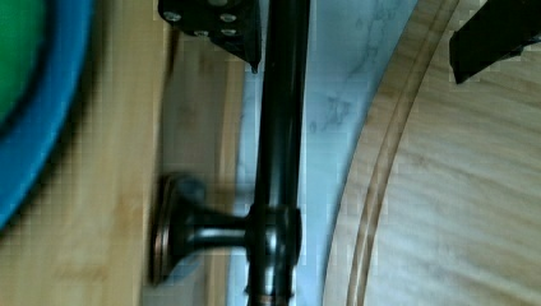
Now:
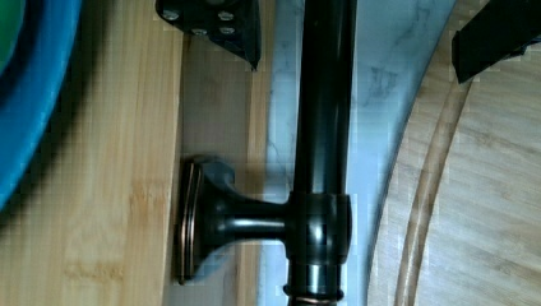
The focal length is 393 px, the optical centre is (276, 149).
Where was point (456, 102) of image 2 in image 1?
[396, 129]
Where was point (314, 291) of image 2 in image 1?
[269, 290]
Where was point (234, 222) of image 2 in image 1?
[202, 232]
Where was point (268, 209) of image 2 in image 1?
[232, 220]
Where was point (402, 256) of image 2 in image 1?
[352, 264]
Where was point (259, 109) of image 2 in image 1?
[228, 133]
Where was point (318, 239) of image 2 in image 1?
[273, 246]
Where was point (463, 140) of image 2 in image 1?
[403, 162]
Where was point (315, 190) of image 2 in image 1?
[272, 202]
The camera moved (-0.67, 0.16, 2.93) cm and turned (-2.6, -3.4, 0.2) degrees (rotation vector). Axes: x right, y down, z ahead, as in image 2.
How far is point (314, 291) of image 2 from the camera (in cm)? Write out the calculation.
Match in image 1: (269, 290)
Lens distortion: small
Corrected for the turn = (269, 290) rotated by (2.6, 3.4, -0.2) degrees = (293, 270)
Parallax in x = 293 − 314 = -21 px
Pixels from centre = 293 − 276 = 17 px
Depth = (focal length × move right − pixels from centre × move ahead) ÷ parallax = (393 × (-0.67) − 17 × 2.93) ÷ (-21) = (-263.31 − 49.81) ÷ (-21) = -313.12 ÷ (-21) = 14.9 cm
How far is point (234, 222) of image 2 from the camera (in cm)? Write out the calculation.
Match in image 1: (202, 232)
Lens distortion: small
Corrected for the turn = (202, 232) rotated by (2.6, 3.4, -0.2) degrees = (227, 213)
Parallax in y = 213 − 222 = -9 px, too small to triangulate
Depth by eye ≈ 15.6 cm
